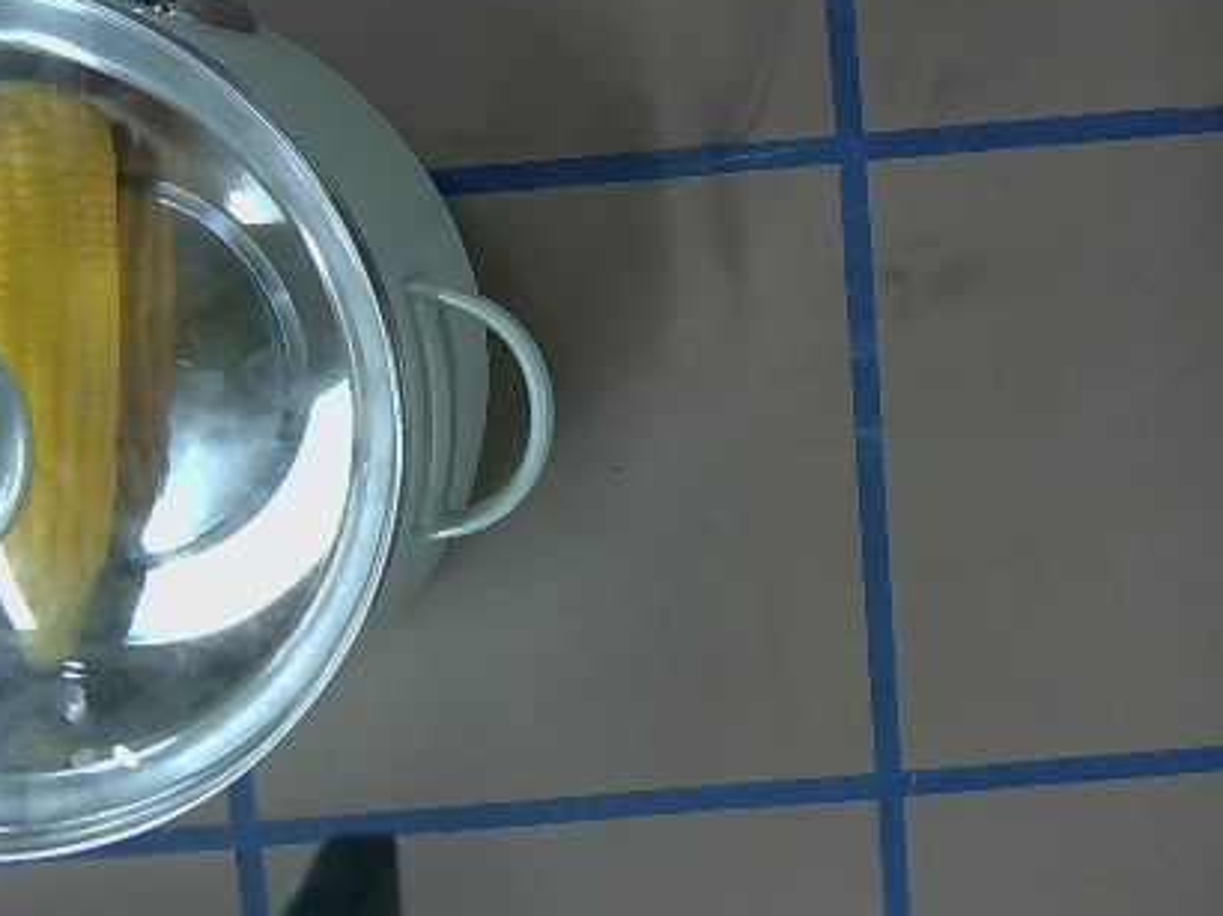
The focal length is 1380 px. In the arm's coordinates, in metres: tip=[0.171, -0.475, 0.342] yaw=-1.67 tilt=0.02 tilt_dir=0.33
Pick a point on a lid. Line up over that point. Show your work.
Lid: at (225, 523)
Spot straight below the gripper: (752, 432)
Gap right in the picture ≈ -0.156 m
Gap up in the picture ≈ -0.010 m
Picture right, in the arm's axes = (cos(yaw), sin(yaw)) = (cos(-1.67), sin(-1.67)) = (-0.099, -0.995)
Picture up, in the arm's axes = (-sin(yaw), cos(yaw)) = (0.995, -0.099)
Move = gap right × picture right + gap up × picture up = -0.156 × (-0.099, -0.995) + (-0.010) × (0.995, -0.099) = (0.005, 0.156) m
New position = tip + move = (0.171, -0.475) + (0.005, 0.156) = (0.176, -0.319) m
Length of the move = √(0.005² + 0.156²) = 0.156 m
Lined up before moving (within 0.02 m)? 0.156 ≥ 0.02, so no
